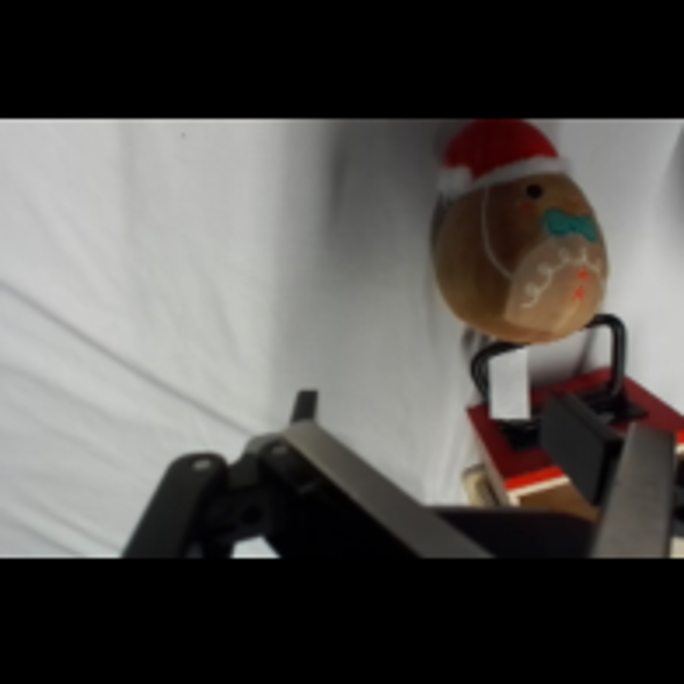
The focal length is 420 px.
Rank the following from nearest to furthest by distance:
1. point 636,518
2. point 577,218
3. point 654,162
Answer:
point 636,518 → point 577,218 → point 654,162

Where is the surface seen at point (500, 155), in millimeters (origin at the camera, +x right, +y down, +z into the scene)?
(92, -109, 245)

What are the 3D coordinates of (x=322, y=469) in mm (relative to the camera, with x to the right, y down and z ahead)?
(-4, 28, 93)

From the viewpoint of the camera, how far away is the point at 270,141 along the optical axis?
0.878 ft

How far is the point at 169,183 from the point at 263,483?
241mm

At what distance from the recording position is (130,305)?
12.21 inches

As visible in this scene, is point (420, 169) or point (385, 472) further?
point (385, 472)

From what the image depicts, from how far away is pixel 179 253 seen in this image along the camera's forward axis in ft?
0.969

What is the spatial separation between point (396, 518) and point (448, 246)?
0.207m

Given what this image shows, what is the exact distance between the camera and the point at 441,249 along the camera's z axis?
0.263 metres

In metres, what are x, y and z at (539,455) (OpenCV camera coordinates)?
(0.137, 0.079, 0.291)

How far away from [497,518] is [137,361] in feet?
1.010

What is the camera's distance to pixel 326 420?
1.151ft

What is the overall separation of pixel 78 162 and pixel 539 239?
28.4cm

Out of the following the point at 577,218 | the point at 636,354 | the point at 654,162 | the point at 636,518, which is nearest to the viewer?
the point at 636,518

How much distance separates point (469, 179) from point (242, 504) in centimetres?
22.8

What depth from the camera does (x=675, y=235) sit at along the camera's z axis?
0.293 m

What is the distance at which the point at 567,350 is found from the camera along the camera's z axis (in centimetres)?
32.8

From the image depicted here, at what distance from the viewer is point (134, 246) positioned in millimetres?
293

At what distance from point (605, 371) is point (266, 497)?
0.318m

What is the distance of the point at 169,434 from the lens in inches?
13.97

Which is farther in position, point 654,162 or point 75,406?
point 75,406

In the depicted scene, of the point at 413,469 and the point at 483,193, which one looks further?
the point at 413,469
